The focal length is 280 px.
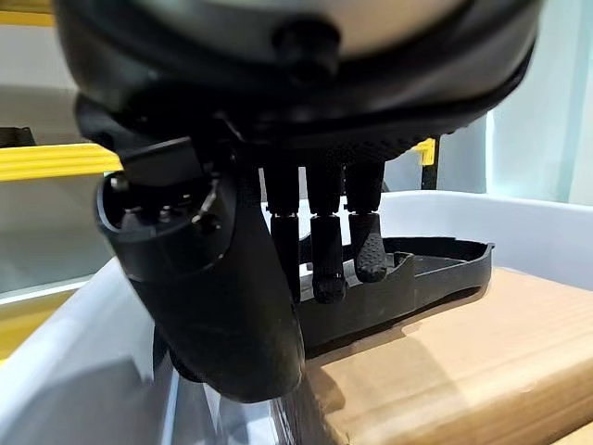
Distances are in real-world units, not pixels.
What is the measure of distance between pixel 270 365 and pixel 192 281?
0.034m

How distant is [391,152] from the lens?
76mm

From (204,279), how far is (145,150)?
0.029m

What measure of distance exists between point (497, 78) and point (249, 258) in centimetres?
6.5

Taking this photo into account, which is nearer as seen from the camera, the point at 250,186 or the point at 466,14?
the point at 466,14

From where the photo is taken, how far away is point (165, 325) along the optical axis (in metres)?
0.065

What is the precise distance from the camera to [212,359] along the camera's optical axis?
7.0 centimetres

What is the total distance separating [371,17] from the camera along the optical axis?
0.043 meters

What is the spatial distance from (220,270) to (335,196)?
0.089 meters

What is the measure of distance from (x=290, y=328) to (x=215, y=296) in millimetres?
28

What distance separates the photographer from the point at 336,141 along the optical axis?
62 millimetres

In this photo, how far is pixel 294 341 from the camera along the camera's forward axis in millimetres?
82

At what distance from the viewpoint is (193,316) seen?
0.209 feet

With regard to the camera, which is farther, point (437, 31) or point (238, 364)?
point (238, 364)

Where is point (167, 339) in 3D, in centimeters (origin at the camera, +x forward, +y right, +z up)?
(6.8, -3.1, -2.6)

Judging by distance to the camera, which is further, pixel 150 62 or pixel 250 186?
pixel 250 186

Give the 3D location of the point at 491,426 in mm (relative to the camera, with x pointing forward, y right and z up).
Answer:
(137, 98, -97)

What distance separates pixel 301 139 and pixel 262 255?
2.9 centimetres

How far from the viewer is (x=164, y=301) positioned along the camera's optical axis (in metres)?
0.061

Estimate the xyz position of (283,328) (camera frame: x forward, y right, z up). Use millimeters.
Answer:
(77, -3, -27)

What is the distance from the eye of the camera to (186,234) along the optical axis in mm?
55
